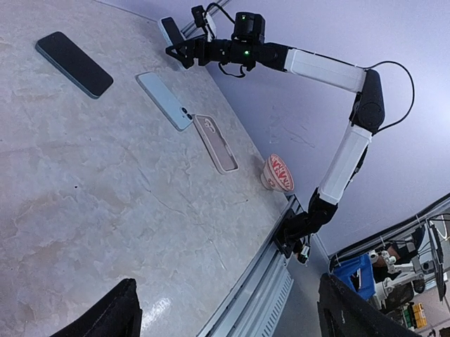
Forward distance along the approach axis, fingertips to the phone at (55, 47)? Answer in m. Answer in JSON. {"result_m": 0.291}
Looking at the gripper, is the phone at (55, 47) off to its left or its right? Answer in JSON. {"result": "left"}
